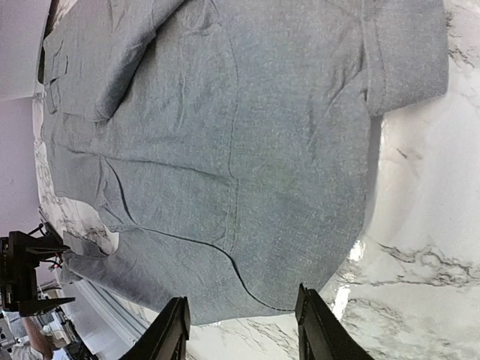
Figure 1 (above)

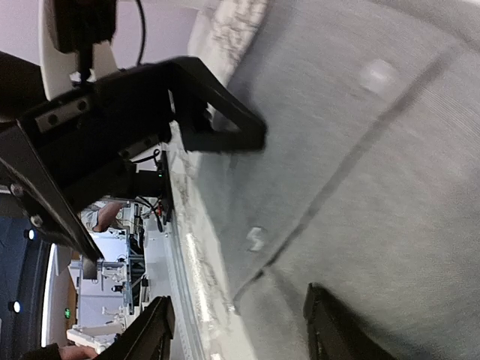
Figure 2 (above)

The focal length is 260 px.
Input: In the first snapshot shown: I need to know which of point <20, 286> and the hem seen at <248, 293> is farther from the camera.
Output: point <20, 286>
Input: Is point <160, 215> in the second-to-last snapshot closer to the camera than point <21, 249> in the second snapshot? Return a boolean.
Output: true
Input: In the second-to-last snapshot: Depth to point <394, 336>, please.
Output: 115 millimetres
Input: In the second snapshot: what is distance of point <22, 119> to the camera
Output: 109 millimetres
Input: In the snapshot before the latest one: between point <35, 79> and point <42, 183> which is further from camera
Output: point <42, 183>
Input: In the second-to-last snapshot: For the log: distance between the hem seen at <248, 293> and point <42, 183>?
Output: 678 millimetres
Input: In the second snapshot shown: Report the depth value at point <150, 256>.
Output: 793 millimetres
